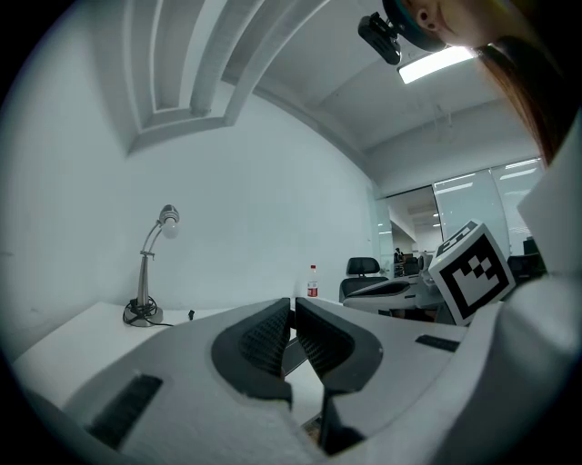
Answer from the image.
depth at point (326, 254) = 110.3 cm
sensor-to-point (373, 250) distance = 171.5 cm
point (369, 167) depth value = 256.1 cm
